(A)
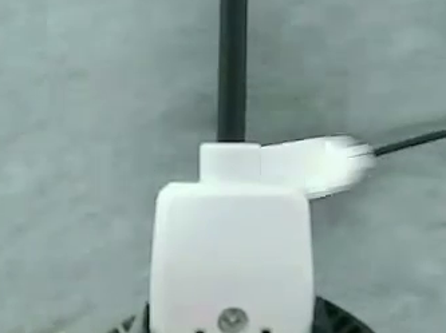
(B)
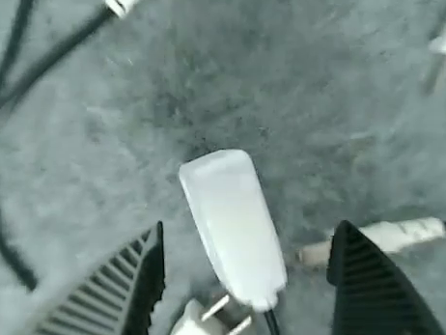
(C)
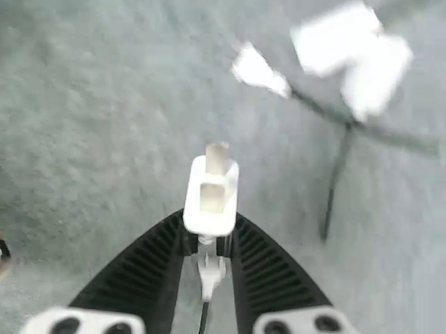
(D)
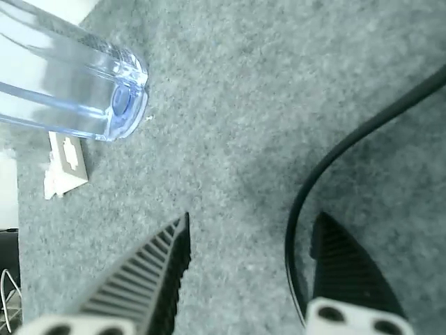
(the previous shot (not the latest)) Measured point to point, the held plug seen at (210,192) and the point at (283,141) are 0.161 metres apart.
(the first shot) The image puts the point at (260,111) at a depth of 0.210 metres.
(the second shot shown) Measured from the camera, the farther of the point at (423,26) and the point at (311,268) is the point at (311,268).
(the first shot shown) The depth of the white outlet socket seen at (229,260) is 0.117 metres.
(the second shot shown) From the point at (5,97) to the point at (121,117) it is 0.045 metres.
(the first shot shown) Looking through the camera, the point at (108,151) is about 0.208 metres away.
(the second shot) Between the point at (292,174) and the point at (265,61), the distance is 0.045 metres.
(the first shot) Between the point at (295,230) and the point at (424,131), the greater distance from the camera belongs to the point at (424,131).
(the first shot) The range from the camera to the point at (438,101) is 0.216 metres.
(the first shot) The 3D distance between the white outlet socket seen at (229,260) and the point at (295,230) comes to 0.014 metres.
